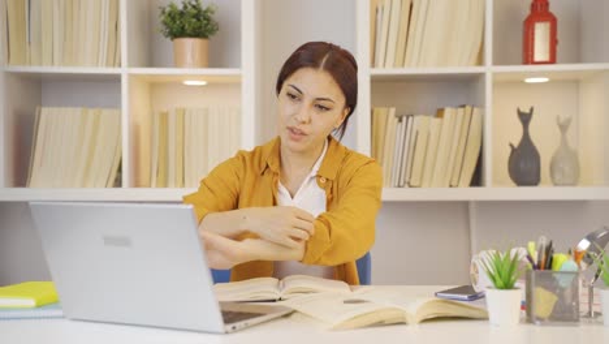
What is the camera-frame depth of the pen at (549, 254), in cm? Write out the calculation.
Edges: (550, 239), (548, 269)
Actual size across the line of sight ~ 5.6 cm
Apparent size = sqrt((550 - 548)**2 + (269 - 239)**2) = 30 px
Focal length ~ 830 px
Distance from the camera = focal length * actual size / apparent size = 830 * 5.6 / 30 = 154.9 cm
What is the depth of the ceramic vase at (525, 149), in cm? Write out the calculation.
Edges: (530, 107), (530, 186)
Actual size across the line of sight ~ 28.3 cm
Apparent size = 186 - 107 = 79 px
Distance from the camera = focal length * actual size / apparent size = 830 * 28.3 / 79 = 297.3 cm
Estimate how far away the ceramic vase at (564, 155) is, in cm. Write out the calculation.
Edges: (564, 117), (564, 186)
Actual size across the line of sight ~ 24.8 cm
Apparent size = 186 - 117 = 69 px
Distance from the camera = focal length * actual size / apparent size = 830 * 24.8 / 69 = 298.3 cm
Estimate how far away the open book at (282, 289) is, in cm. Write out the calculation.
Edges: (215, 293), (346, 283)
Actual size across the line of sight ~ 28.0 cm
Apparent size = sqrt((346 - 215)**2 + (293 - 283)**2) = 131 px
Distance from the camera = focal length * actual size / apparent size = 830 * 28.0 / 131 = 177.4 cm
